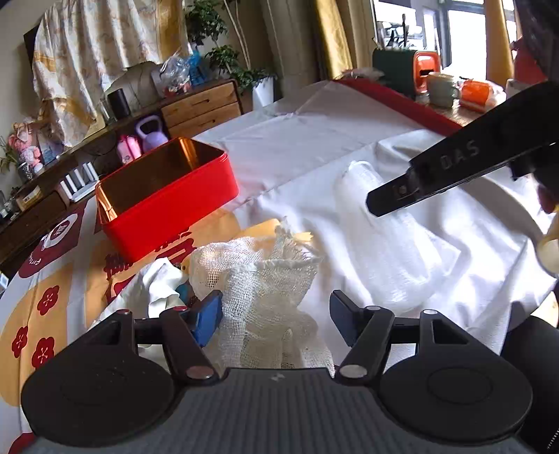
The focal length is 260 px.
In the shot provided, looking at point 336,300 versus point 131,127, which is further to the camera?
point 131,127

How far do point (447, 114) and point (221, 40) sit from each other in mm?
1599

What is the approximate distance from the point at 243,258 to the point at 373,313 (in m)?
0.084

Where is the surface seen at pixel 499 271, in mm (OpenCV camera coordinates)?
(203, 35, 172)

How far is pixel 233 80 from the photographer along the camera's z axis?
1.458m

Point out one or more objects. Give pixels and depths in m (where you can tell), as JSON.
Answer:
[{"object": "rumpled white sheet", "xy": [419, 244]}, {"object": "mug", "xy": [442, 89], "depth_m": 0.477}, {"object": "crumpled white gauze cloth", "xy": [265, 276], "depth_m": 0.145}, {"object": "pouch", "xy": [363, 177], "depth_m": 0.188}, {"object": "white rag", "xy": [157, 282]}, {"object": "open red tin", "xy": [167, 206], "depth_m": 0.280}]

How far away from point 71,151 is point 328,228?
169.6 cm

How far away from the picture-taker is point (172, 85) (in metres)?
1.383

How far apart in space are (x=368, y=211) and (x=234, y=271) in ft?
0.297

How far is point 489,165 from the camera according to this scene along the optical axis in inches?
2.70

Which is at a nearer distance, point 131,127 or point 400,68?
point 400,68

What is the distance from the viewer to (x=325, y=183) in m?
0.318

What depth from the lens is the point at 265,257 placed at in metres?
0.152

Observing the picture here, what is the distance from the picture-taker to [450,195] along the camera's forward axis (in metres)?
0.260

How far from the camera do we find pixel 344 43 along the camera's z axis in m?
1.359

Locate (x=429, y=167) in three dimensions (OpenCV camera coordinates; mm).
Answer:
(66, -28, 97)

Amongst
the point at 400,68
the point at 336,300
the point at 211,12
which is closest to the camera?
the point at 336,300

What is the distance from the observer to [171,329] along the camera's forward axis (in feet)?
0.264
